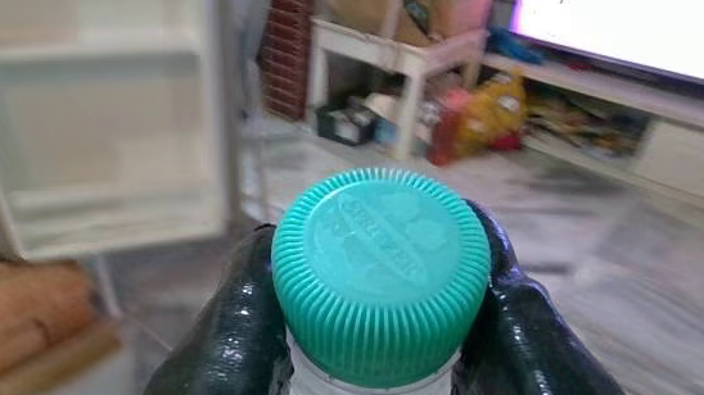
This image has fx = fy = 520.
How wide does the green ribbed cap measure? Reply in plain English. That'd be about 3.0 centimetres.
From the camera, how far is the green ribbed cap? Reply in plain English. It's roughly 7.3 centimetres from the lens.
